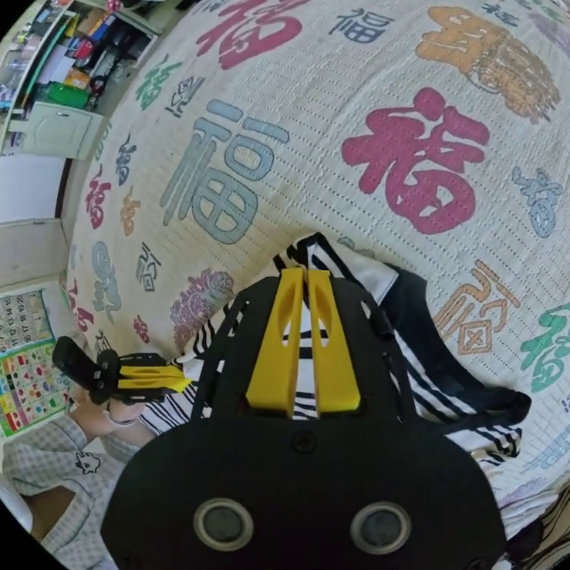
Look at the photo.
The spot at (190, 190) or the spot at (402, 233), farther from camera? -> I'd go with the spot at (190, 190).
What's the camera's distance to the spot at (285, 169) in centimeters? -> 16.8cm or so.
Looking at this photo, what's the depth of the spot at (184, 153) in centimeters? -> 20.6cm from the camera.
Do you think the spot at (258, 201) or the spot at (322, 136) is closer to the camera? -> The spot at (322, 136) is closest.
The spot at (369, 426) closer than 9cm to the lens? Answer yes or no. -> yes
